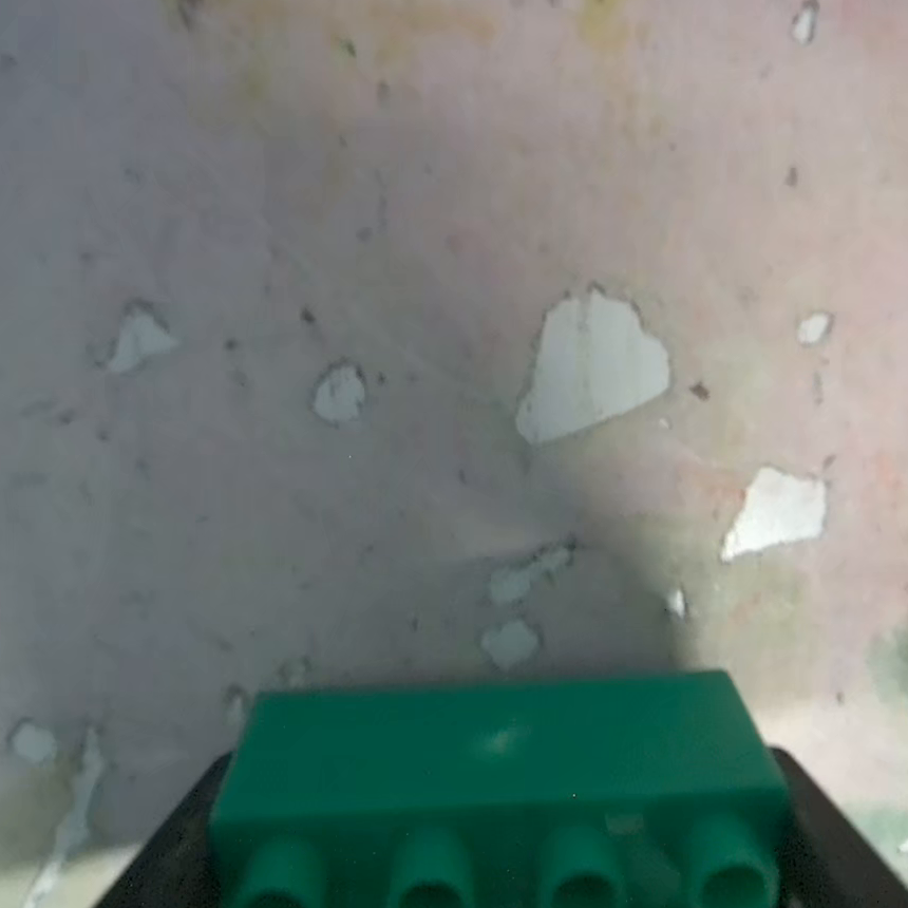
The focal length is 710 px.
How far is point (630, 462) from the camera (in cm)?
9.4
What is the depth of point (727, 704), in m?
0.090
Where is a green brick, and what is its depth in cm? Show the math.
Position in the image: (570, 810)
Edge pixels: (210, 827), (788, 804)
Size in pixels = √((788 − 210)² + (827 − 804)²) = 578 px
True size ≈ 6.3 cm
Distance = focal length × true size ÷ size in pixels = 710 × 6.3 ÷ 578 = 7.7 cm
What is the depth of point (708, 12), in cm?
8.2
